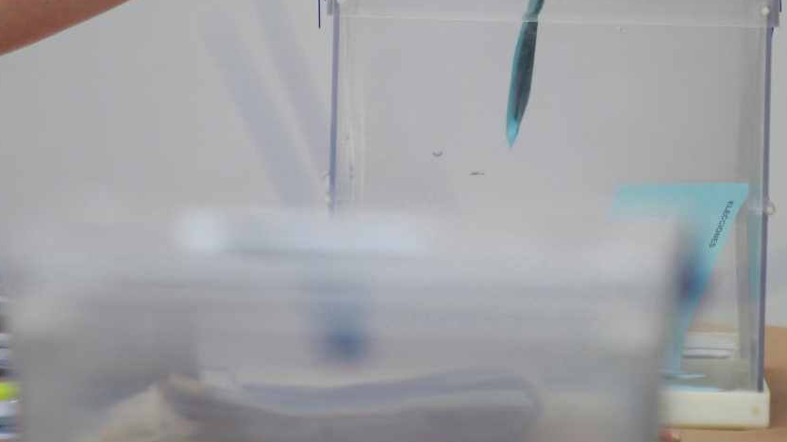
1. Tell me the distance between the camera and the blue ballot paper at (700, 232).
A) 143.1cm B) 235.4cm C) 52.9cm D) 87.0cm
A
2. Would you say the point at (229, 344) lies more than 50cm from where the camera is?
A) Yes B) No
A
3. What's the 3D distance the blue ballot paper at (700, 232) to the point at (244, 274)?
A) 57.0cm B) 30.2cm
A
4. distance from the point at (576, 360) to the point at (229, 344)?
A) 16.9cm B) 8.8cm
A
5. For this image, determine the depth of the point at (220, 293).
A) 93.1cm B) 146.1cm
A
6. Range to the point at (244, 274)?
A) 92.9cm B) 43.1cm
A
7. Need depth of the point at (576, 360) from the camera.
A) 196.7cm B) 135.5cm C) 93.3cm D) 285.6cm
C
